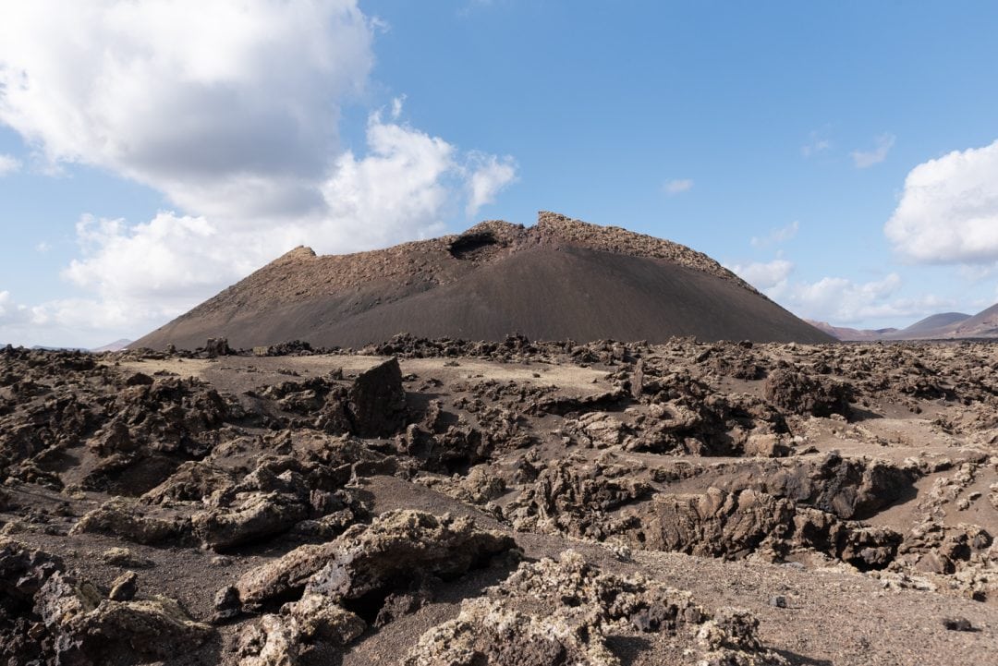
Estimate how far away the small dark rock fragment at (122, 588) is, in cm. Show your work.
Endpoints: (126, 571), (126, 601)
Physical size: about 23.2 cm
Apparent size = 601 - 571 = 30 px
Focal length: about 620 px
Distance from the camera = focal length * physical size / apparent size = 620 * 23.2 / 30 = 479.5 cm
